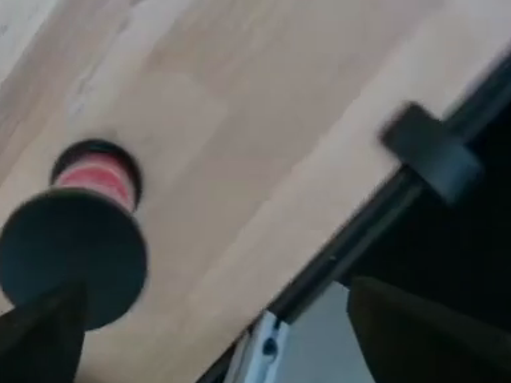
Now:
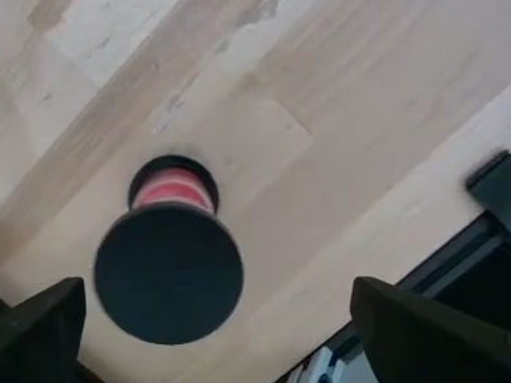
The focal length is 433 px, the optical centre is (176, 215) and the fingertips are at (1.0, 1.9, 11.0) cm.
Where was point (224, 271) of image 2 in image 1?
[123, 253]
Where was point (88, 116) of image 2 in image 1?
out of view
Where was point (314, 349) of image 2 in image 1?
[258, 314]
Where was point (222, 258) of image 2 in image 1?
[120, 240]
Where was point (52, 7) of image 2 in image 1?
out of view
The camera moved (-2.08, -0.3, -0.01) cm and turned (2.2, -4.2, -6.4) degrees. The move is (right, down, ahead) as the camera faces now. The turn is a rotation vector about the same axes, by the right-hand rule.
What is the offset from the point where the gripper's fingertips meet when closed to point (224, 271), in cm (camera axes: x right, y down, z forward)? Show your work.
Match in image 1: (123, 253)
Lens distortion: small
Corrected for the turn = (123, 253) rotated by (-2.2, 4.2, 6.4) degrees = (150, 265)
Parallax in x = 150 - 224 = -74 px
Pixels from centre = 150 - 176 = -26 px
Depth = (focal length * move right - pixels from centre * move ahead) / parallax = (433 * (-2.08) - (-26) * (-0.01)) / (-74) = (-900.64 - 0.26) / (-74) = -900.9 / (-74) = 12.2 cm
Right of the camera = (x - centre x) * depth / focal length = (224 - 176) * 12.2 / 433 = 1.4 cm
Down from the camera = (y - centre y) * depth / focal length = (271 - 215) * 12.2 / 433 = 1.6 cm
Offset = (right, down, depth) - fingertips = (1.4, 1.6, 12.2) - (1.0, 1.9, 11.0) = (0.4, -0.3, 1.2) cm
Between the fingers? maybe
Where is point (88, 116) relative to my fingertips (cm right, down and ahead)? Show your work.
Match in image 1: out of view, so can't triangulate
Depth ≈ 21.4 cm
Right of the camera = (x - centre x) * depth / focal length = (88 - 176) * 21.4 / 433 = -4.3 cm
Down from the camera = (y - centre y) * depth / focal length = (116 - 215) * 21.4 / 433 = -4.9 cm
Offset = (right, down, depth) - fingertips = (-4.3, -4.9, 21.4) - (1.0, 1.9, 11.0) = (-5.3, -6.8, 10.4) cm
Between the fingers? no
